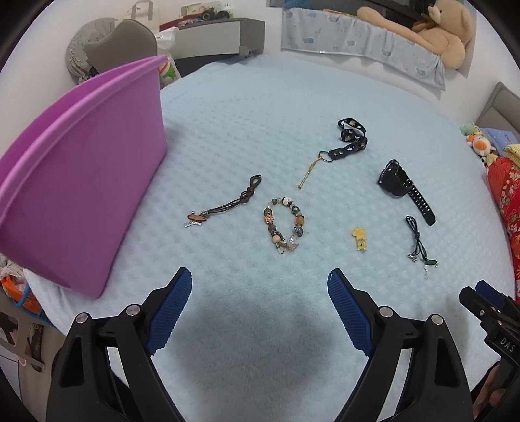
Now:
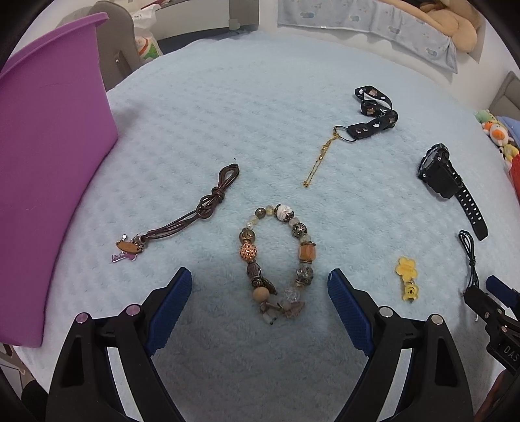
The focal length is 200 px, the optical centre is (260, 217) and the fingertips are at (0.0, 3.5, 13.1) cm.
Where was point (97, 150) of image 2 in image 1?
[154, 159]
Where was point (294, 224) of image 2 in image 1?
[292, 206]
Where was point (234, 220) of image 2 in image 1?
[260, 205]
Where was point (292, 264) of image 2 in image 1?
[291, 225]
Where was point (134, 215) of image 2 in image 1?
[197, 201]
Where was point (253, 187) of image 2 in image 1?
[269, 188]
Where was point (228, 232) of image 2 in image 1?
[257, 210]
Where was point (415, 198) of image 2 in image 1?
[370, 195]
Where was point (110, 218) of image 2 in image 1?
[178, 202]
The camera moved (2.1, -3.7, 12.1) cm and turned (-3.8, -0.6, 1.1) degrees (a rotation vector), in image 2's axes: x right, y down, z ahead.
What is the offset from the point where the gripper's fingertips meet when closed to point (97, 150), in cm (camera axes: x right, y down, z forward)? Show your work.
Match in image 1: (154, 159)
Lens distortion: too large to triangulate
Estimated depth: about 17.0 cm
Right of the camera: about -19.6 cm
Down from the camera: about -8.0 cm
Offset = (right, down, depth) - fingertips = (-19.6, -8.0, 17.0) - (0.0, 3.5, 13.1) = (-19.6, -11.5, 3.9) cm
Between the fingers? no
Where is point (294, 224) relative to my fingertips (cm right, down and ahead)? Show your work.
Match in image 1: (292, 206)
Lens distortion: small
Corrected for the turn = (292, 206) rotated by (3.8, 0.6, -1.1) degrees = (294, 192)
Disparity in y = 192 - 224 = -32 px
Pixels from centre = 192 - 217 = -25 px
Depth = (focal length * move down - pixels from centre * move ahead) / disparity = (200 * (-3.7) - (-25) * 12.1) / (-32) = (-740 - (-302.5)) / (-32) = -437.5 / (-32) = 13.7 cm
Right of the camera = (x - centre x) * depth / focal length = (294 - 260) * 13.7 / 200 = 2.3 cm
Down from the camera = (y - centre y) * depth / focal length = (224 - 217) * 13.7 / 200 = 0.5 cm
Offset = (right, down, depth) - fingertips = (2.3, 0.5, 13.7) - (0.0, 3.5, 13.1) = (2.3, -3.0, 0.6) cm
Between the fingers? no
